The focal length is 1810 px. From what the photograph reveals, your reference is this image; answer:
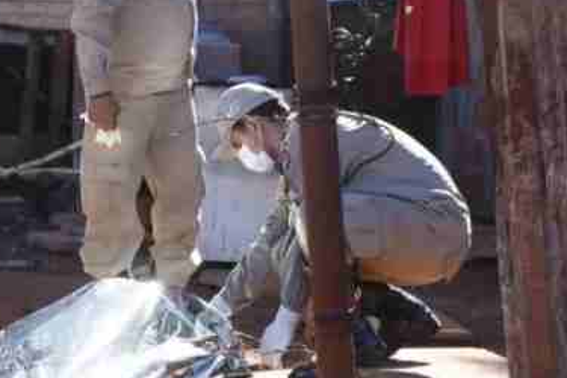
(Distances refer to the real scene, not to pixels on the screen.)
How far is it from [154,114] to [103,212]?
0.46 m

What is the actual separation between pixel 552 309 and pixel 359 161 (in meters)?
1.62

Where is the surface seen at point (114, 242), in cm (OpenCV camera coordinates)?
(-69, 22, 740)

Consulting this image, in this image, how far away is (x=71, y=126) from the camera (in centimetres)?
1427

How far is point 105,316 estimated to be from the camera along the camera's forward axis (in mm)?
6251

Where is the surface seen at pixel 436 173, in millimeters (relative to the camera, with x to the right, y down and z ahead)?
(589, -62, 7007)

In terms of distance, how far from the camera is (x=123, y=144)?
24.0 ft

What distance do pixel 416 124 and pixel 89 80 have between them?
6295 mm

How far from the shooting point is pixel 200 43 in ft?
39.3

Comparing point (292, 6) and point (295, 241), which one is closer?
point (292, 6)

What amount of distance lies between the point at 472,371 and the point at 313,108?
2.44 metres

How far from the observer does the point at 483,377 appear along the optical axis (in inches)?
263

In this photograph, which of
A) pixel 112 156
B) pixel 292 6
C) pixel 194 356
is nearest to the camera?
pixel 292 6

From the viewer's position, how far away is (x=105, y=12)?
710 centimetres

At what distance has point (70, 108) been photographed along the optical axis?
14.5 metres

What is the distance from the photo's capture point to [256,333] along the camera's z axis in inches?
340

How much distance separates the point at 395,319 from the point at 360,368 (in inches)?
16.6

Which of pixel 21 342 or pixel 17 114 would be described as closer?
pixel 21 342

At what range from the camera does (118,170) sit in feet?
24.0

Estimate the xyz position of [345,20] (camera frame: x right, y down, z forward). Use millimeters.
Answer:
(431, -1171, 12542)

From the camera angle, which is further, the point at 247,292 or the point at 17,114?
the point at 17,114

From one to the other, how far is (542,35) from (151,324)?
179 centimetres

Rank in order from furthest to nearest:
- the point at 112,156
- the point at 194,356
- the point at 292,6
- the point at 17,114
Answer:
the point at 17,114 → the point at 112,156 → the point at 194,356 → the point at 292,6
